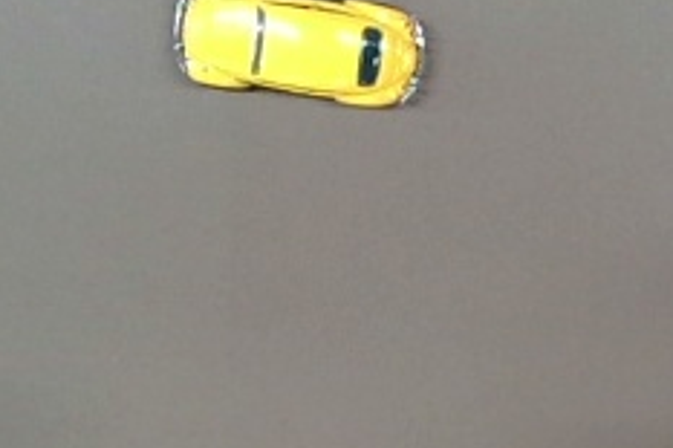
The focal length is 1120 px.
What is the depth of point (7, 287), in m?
0.555
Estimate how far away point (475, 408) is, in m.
0.573
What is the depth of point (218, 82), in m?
0.513
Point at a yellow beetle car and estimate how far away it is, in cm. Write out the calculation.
Position in the image: (350, 53)
Endpoints: (176, 26), (422, 61)
Apparent size = √((422 - 176)² + (61 - 26)²) = 248 px
Real size ≈ 11.2 cm
Distance from the camera = focal length × real size / apparent size = 1120 × 11.2 / 248 = 50.6 cm
